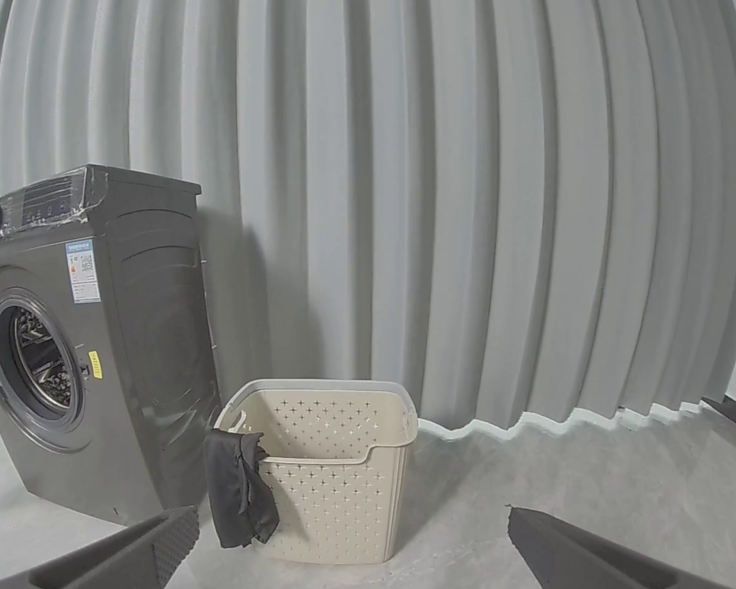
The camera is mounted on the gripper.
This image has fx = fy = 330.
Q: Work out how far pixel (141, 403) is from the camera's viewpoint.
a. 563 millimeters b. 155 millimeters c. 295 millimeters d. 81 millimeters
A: a.
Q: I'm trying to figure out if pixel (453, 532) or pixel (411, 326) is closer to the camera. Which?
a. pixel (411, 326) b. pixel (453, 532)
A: b.
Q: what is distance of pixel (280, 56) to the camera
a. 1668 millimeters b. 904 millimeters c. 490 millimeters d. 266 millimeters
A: b.
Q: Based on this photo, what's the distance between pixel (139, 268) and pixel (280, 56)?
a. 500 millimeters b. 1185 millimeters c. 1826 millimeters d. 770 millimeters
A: d.
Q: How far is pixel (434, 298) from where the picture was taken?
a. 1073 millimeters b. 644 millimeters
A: a.
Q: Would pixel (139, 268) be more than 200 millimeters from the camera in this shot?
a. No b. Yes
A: b.
